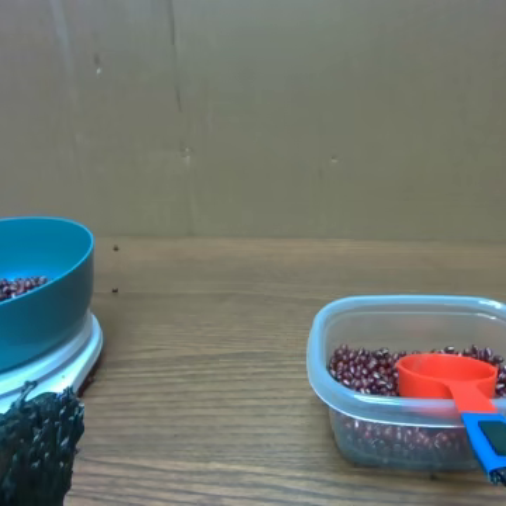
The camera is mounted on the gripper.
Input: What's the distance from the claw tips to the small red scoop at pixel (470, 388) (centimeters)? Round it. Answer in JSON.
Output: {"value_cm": 20}
